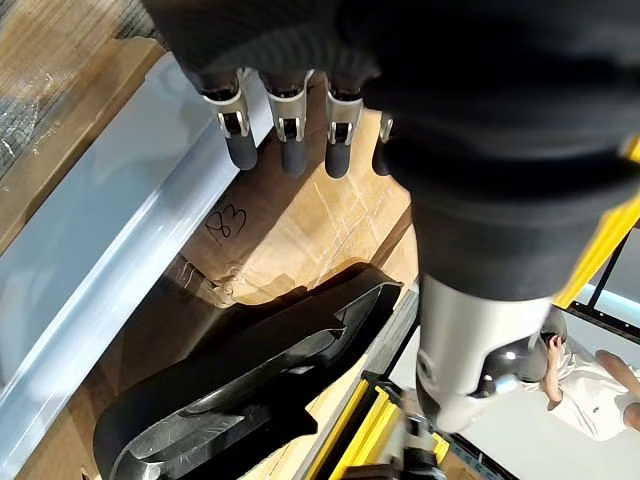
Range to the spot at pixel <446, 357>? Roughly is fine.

9 cm

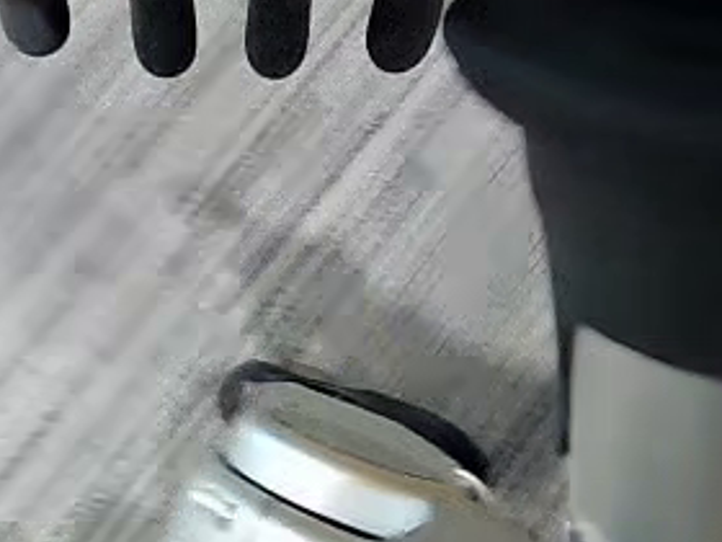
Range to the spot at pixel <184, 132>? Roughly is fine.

58 cm

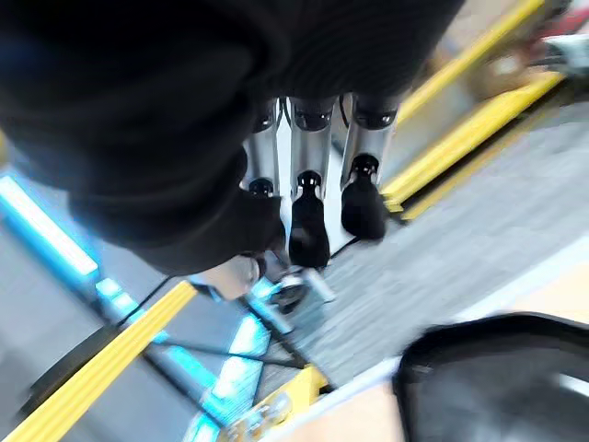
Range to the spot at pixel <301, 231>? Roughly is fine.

12 cm

